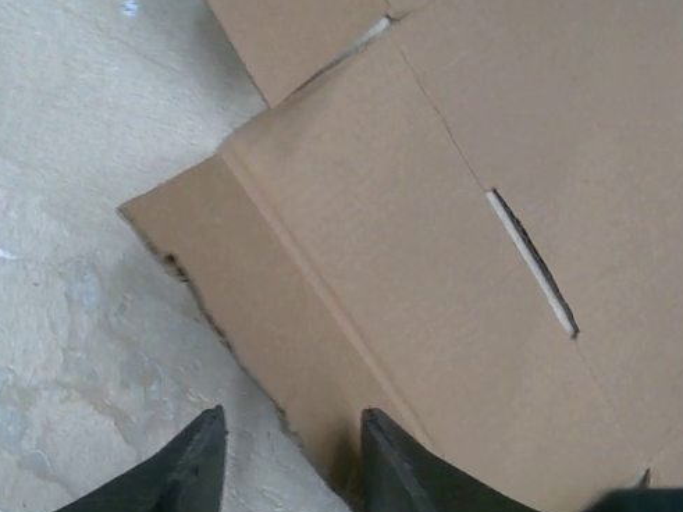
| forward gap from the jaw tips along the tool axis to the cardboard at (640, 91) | 10.7 cm. |
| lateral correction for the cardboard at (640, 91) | 11.7 cm right. |
